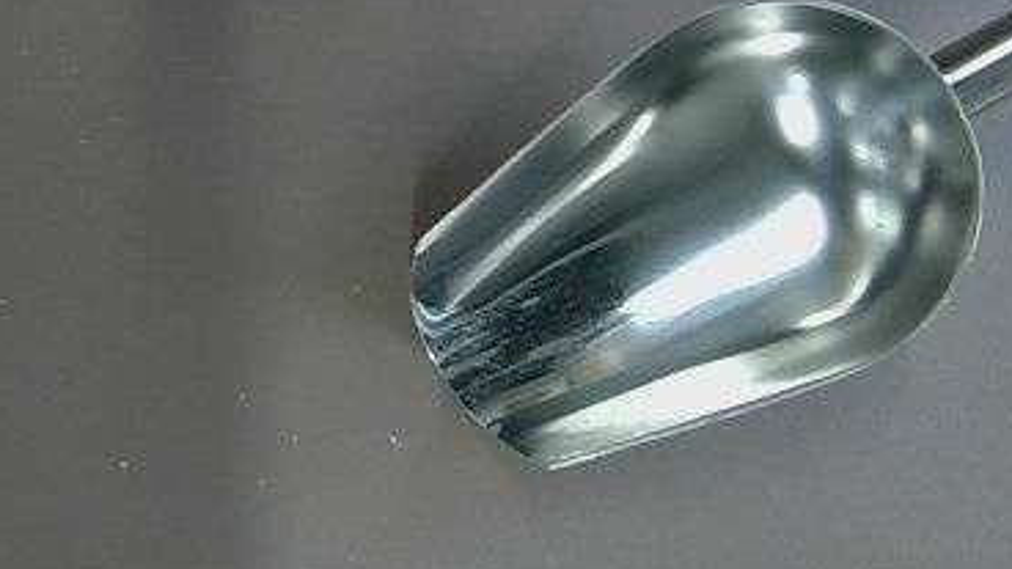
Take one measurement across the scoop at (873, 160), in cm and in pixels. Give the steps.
Physical size: about 8.5 cm
Opposite edges: (818, 0), (928, 320)
Size in pixels = sqrt((928 - 818)^2 + (320 - 0)^2) = 338 px
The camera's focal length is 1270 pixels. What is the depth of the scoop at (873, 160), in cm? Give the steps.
Distance from the camera = focal length * physical size / size in pixels = 1270 * 8.5 / 338 = 31.9 cm
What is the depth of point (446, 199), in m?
0.355
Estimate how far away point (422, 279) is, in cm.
34.0
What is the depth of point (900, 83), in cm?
31.3
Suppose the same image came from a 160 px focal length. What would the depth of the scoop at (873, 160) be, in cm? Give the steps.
Distance from the camera = focal length * physical size / size in pixels = 160 * 8.5 / 338 = 4.0 cm
